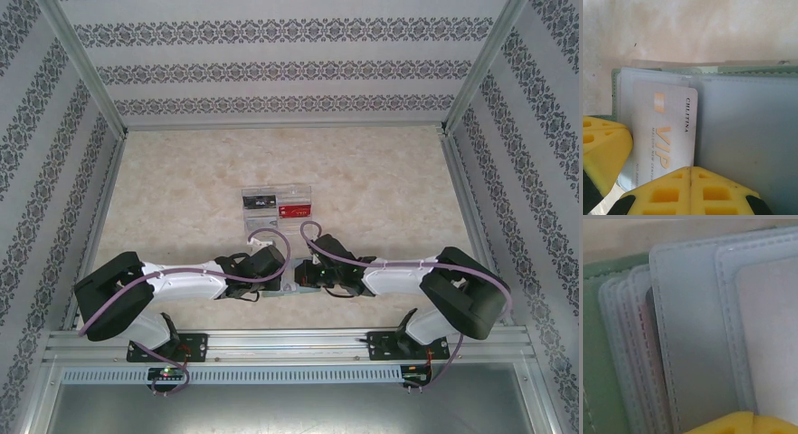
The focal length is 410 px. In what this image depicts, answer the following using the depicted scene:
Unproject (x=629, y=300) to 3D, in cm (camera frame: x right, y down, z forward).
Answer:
(-1.4, -0.6, 9.6)

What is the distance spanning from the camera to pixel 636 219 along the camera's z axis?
0.098 metres

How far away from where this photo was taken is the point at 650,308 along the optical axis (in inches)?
3.70

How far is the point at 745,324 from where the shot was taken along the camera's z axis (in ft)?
0.311

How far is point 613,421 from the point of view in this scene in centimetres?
9.9

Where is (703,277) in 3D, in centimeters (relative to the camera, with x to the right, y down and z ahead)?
(0.3, -1.1, 9.3)

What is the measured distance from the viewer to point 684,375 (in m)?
0.096

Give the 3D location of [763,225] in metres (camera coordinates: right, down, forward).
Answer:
(0.019, -0.026, 0.103)

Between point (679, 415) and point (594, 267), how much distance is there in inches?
1.56

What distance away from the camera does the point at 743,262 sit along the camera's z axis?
3.66 inches

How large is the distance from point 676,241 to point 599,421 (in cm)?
4.6

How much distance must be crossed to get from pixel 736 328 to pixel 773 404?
0.81 inches

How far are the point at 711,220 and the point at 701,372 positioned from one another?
3.8 cm

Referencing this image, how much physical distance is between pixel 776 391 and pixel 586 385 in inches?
1.73

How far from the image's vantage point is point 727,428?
8.5 cm

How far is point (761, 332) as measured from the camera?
0.314 ft

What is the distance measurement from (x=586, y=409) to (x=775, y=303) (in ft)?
0.164

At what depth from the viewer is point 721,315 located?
95mm
